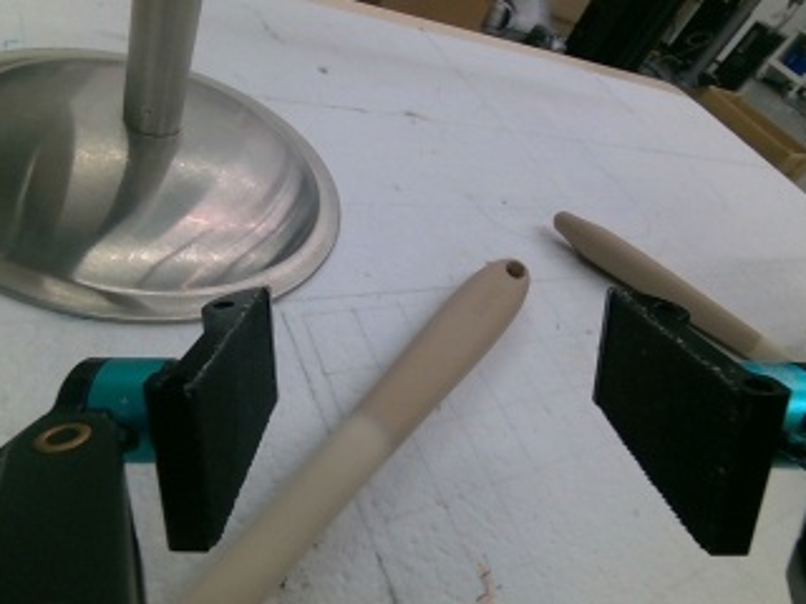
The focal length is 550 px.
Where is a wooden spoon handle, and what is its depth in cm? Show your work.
Location: (394, 403)
Edge pixels: (341, 423), (384, 461)
Apparent size = sqrt((384 - 341)**2 + (461 - 423)**2) = 57 px
Real size ~ 1.5 cm
Distance = focal length * real size / apparent size = 550 * 1.5 / 57 = 14.5 cm
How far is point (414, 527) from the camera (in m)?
0.145
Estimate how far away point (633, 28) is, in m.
1.578
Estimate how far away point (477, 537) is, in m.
0.150
